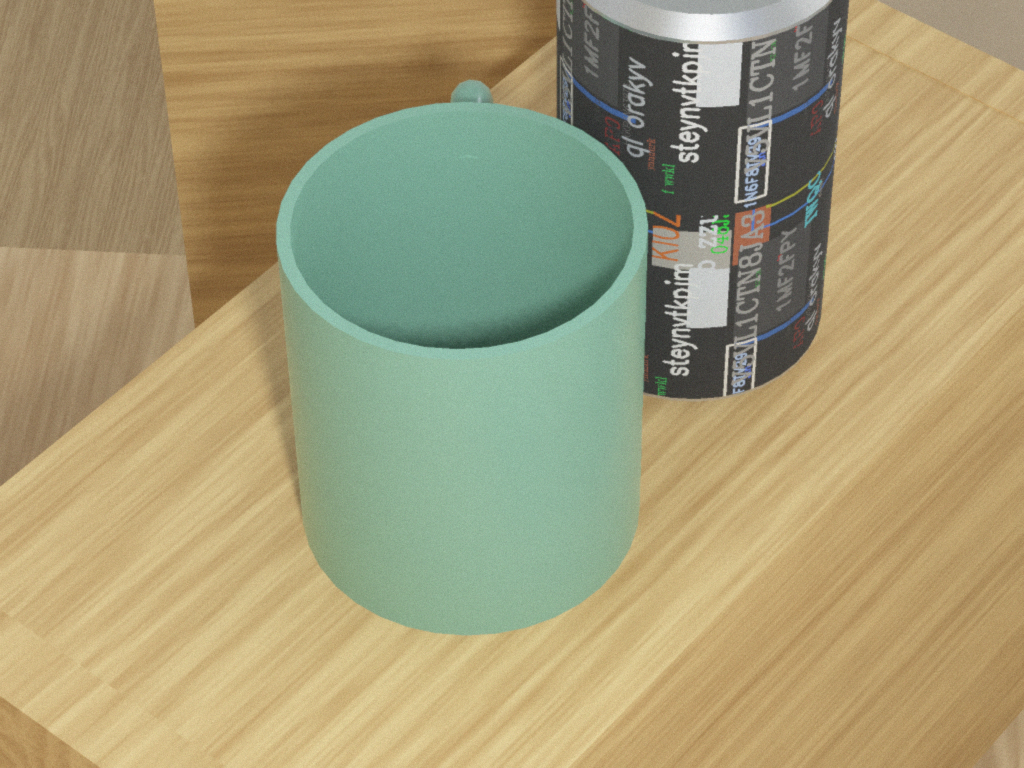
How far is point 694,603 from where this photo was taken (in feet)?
2.284

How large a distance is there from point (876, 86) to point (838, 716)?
6.70 inches

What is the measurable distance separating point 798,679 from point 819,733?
0.038 metres

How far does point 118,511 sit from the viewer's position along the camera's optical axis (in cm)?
71.7

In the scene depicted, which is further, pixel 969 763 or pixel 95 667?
pixel 969 763

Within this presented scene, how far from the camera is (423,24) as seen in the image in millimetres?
883

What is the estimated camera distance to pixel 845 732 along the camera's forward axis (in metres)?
0.809

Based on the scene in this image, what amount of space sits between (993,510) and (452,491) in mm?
220

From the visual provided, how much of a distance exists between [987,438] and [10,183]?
1.633 meters

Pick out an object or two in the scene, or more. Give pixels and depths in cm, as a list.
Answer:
- mug [471,435]: 64.1 cm

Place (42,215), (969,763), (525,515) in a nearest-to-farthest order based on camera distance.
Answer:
(525,515) → (969,763) → (42,215)

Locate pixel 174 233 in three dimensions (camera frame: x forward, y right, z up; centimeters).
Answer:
(229.0, -25.6, 11.4)

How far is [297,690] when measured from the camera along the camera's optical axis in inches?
26.78

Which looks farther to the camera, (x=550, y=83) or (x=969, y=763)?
(x=969, y=763)

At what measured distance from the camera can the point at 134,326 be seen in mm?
1057

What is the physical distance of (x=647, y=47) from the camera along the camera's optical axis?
65.6cm

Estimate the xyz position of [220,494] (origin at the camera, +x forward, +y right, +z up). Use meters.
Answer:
(0.721, -0.070, -0.026)

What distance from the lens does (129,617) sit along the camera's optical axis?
27.37 inches
